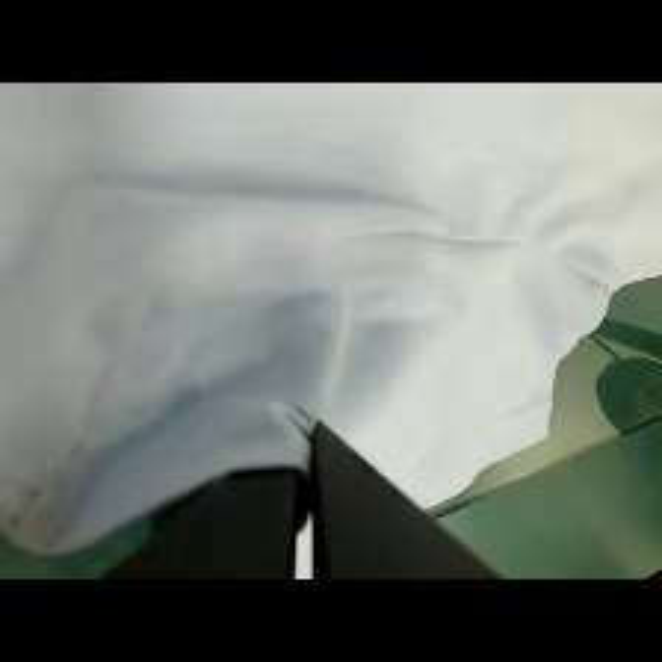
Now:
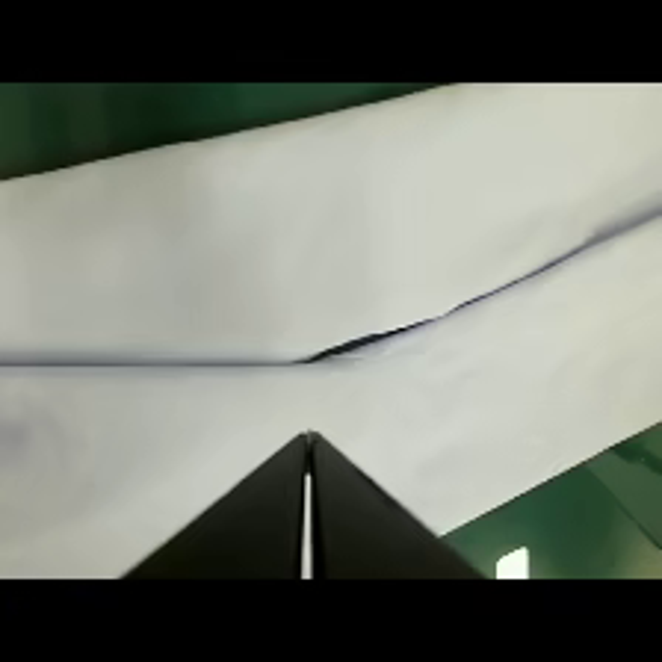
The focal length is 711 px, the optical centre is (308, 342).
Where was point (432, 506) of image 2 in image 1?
[562, 205]
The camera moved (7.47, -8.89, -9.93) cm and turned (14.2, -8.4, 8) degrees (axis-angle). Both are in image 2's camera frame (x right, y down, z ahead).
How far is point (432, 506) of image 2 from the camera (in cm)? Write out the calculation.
In image 1: (562, 205)
Lens distortion: small
With the camera's turn undone = (562, 205) rotated by (-14.2, 8.4, -8) degrees = (669, 337)
Shift in x = 669 − 432 = 237 px
Pixels from centre = 669 − 308 = 361 px
Depth = (focal length × move right − pixels from centre × move ahead) ÷ shift = (711 × 7.47 − 361 × (-9.93)) ÷ 237 = (5311.17 − (-3584.73)) ÷ 237 = 8895.9 ÷ 237 = 37.5 cm
